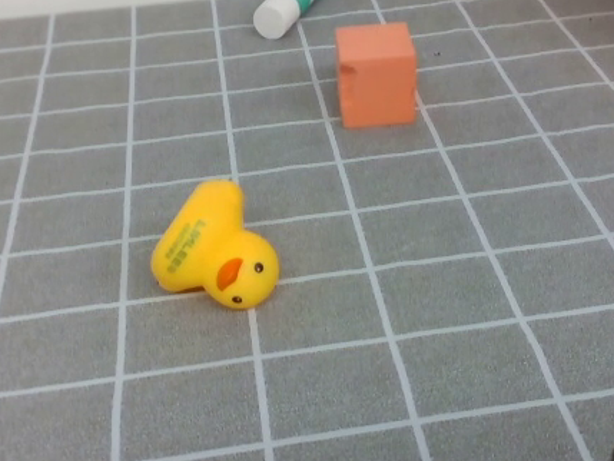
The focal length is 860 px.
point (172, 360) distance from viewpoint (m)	0.316
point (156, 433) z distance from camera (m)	0.288
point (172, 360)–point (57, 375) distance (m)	0.041
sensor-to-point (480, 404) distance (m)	0.287
